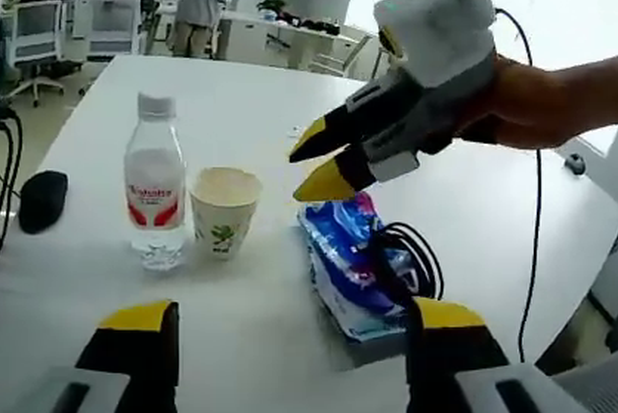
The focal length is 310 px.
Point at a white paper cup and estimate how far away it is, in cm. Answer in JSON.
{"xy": [226, 193], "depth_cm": 31.2}
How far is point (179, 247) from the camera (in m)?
0.286
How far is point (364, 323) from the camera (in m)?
0.270
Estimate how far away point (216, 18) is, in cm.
259.6
